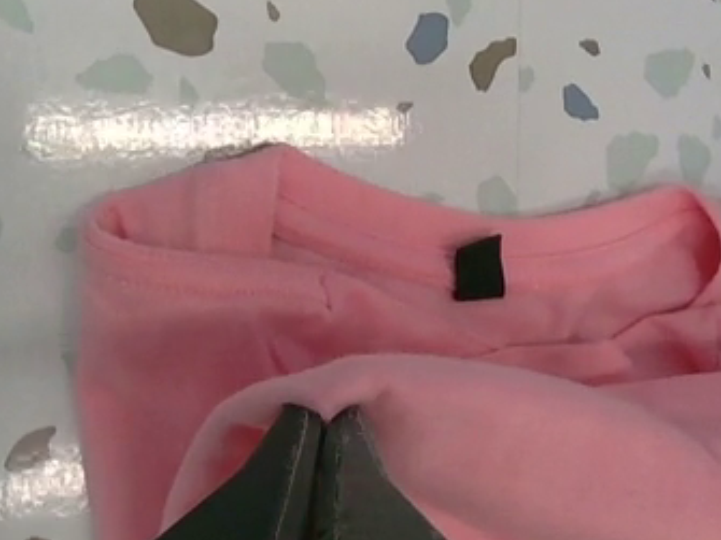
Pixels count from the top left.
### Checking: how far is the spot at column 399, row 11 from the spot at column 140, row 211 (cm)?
It comes to 9.0 centimetres.

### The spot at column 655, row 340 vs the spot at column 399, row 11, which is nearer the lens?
Pretty sure it's the spot at column 399, row 11.

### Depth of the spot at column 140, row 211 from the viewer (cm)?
Roughly 20.3 centimetres from the viewpoint.

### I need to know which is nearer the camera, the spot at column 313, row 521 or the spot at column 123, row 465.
It looks like the spot at column 313, row 521 is nearer.

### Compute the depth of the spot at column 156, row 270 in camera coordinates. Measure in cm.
About 20.0 centimetres from the camera.

